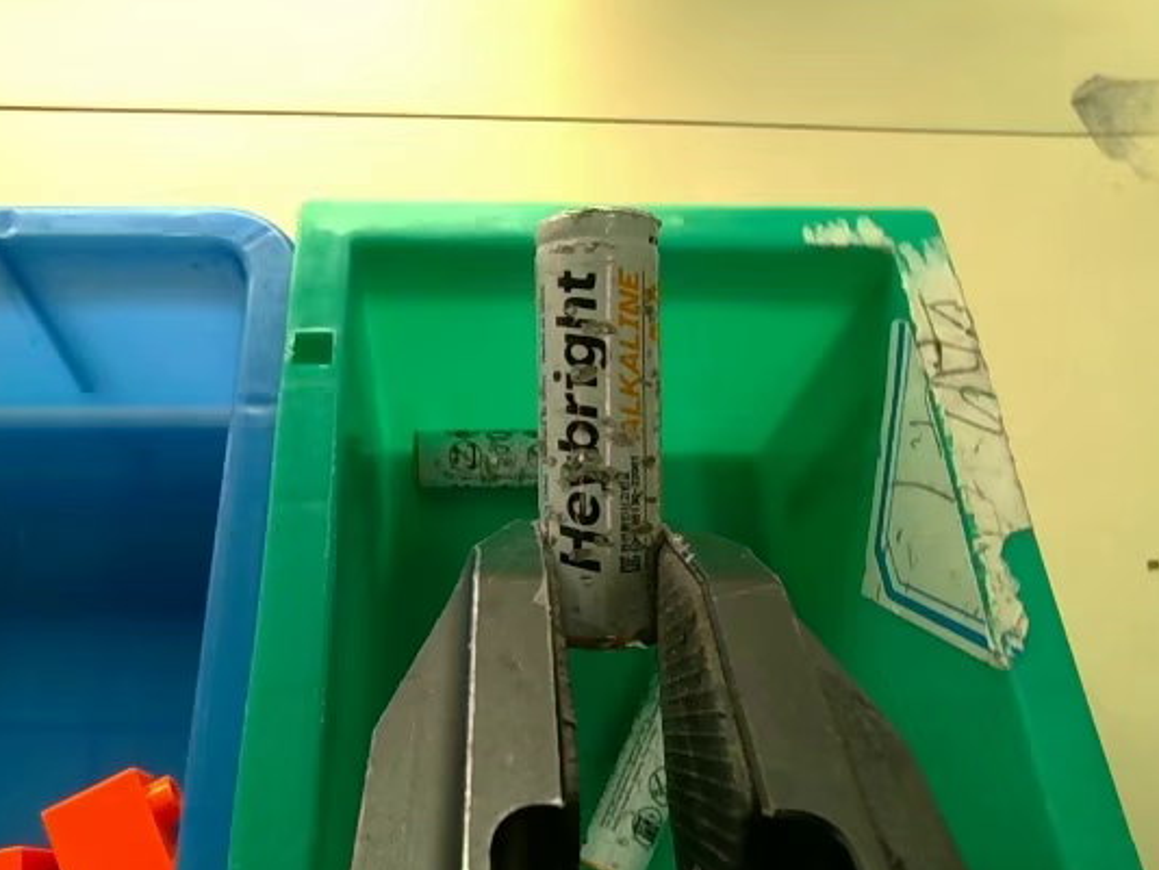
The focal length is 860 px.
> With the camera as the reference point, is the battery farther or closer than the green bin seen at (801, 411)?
closer
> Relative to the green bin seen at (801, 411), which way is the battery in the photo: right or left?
left
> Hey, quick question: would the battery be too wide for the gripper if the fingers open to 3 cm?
No.
